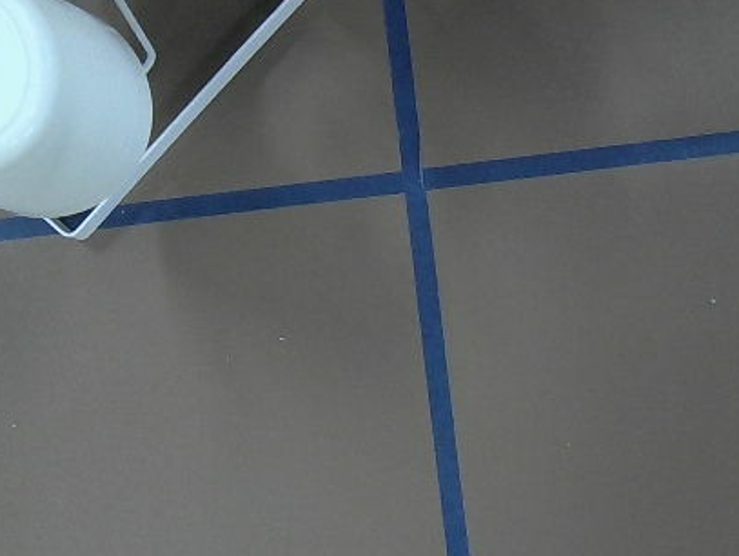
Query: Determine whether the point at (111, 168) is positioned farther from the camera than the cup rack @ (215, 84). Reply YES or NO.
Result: NO.
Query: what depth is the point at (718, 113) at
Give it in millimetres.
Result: Roughly 382 millimetres from the viewpoint.
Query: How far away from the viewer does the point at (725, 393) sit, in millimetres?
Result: I'd say 376 millimetres.
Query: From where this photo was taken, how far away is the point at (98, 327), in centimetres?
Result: 38.7 centimetres.
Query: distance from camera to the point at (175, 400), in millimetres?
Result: The depth is 385 millimetres.
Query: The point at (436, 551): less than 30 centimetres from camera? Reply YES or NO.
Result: NO.
